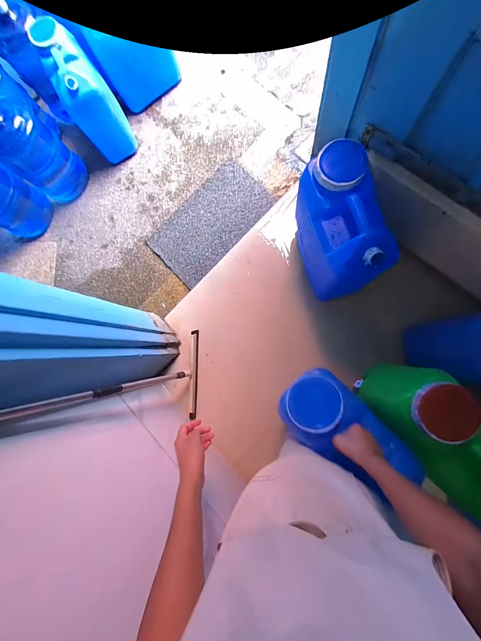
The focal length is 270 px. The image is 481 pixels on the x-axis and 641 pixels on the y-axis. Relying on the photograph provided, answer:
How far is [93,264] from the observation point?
138.1 cm

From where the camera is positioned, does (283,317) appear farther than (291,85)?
No

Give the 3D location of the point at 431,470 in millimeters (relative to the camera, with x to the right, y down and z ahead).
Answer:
(480, 376, 666)

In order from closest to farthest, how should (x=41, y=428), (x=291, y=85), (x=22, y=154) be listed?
(x=41, y=428), (x=22, y=154), (x=291, y=85)

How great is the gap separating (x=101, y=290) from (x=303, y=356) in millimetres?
1034

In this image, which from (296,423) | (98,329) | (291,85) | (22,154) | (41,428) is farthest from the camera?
(291,85)

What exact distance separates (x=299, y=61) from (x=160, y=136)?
799 millimetres

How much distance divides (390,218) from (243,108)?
1.00 m

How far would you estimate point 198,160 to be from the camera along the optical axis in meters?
1.36

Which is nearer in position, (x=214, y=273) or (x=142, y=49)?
(x=214, y=273)

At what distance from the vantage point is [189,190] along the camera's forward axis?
134.9 centimetres

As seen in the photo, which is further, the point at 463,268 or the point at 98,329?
the point at 463,268

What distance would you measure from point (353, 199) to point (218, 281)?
0.58 m

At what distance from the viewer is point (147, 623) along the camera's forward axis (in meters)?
0.30

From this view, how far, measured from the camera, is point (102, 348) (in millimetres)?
665

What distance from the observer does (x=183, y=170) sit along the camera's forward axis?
4.478 ft

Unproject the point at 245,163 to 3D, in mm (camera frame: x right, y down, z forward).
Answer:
(27, -780, 1322)

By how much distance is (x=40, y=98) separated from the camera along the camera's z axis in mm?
1406

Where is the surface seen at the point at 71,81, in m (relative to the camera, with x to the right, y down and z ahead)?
(-0.666, -0.942, 1.049)

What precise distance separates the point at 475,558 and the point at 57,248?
183.0cm

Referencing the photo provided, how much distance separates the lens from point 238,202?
1.29 meters

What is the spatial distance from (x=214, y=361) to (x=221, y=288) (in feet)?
0.96

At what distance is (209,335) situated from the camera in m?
1.06
